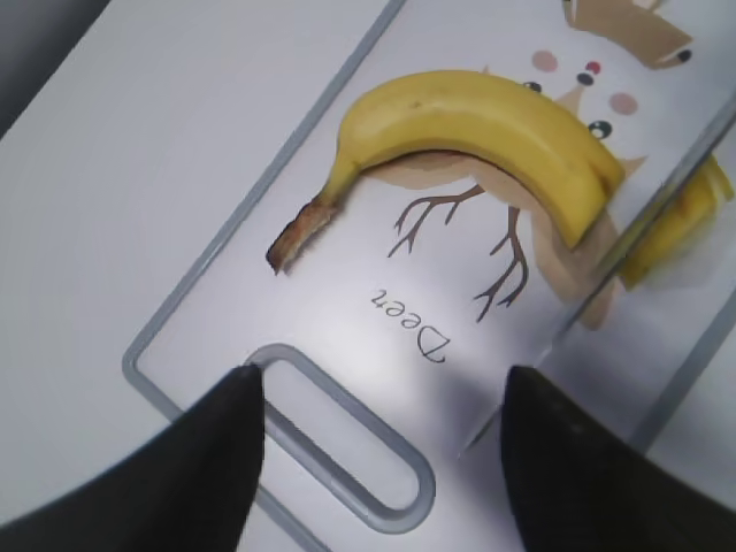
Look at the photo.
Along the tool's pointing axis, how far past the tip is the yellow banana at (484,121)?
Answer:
15.2 cm
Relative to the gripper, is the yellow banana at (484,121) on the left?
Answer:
No
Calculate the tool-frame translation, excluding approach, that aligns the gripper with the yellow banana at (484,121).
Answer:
Right: 4.7 cm and up: 4.1 cm
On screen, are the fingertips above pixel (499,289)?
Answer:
No
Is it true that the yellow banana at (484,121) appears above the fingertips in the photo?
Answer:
Yes
